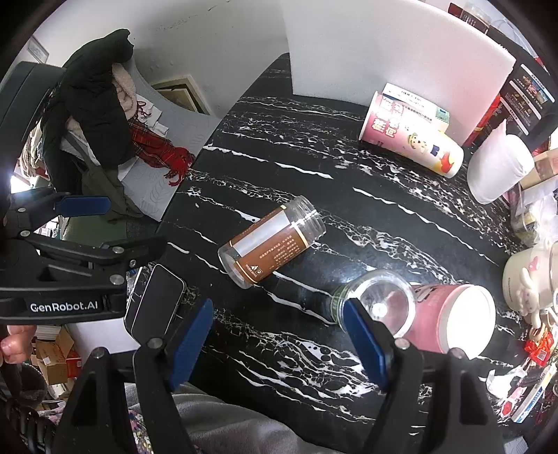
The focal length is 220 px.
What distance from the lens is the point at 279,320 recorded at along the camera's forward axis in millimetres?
268

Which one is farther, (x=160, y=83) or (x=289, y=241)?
(x=160, y=83)

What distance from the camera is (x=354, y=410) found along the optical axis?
0.213 m

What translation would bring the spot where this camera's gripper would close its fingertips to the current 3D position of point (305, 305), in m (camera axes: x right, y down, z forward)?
(0.035, 0.047, 0.139)

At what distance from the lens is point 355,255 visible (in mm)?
273

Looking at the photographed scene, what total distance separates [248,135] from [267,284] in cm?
26.7

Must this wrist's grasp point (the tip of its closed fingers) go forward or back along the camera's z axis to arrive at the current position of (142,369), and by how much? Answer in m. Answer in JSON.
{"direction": "back", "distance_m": 0.071}

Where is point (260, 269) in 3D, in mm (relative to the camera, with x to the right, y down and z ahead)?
(-19, 32, 240)

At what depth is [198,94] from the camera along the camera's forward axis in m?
0.761

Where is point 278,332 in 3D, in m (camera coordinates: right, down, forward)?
(0.001, 0.121, 0.264)

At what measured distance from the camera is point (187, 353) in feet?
0.261

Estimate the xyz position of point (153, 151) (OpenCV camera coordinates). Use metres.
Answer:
(-0.498, -0.362, 0.703)

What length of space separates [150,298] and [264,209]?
0.782 ft

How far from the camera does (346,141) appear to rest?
322 mm

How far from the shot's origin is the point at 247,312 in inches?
10.96

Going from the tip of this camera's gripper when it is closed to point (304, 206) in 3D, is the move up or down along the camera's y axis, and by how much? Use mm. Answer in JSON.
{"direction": "up", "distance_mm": 76}

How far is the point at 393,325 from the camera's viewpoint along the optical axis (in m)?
0.128

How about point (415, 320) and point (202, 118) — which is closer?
point (415, 320)

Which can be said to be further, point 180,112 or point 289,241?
point 180,112

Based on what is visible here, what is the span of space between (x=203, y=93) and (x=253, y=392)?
3.474 ft

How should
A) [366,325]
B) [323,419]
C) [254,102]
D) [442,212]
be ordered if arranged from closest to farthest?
1. [366,325]
2. [323,419]
3. [442,212]
4. [254,102]

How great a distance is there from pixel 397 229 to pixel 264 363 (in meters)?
0.261

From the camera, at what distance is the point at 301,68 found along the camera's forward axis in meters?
0.306

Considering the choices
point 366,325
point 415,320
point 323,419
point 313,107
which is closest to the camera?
point 366,325

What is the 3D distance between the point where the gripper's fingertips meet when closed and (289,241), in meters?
0.113

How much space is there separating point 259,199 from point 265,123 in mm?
164

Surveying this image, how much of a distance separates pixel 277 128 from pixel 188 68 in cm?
67.5
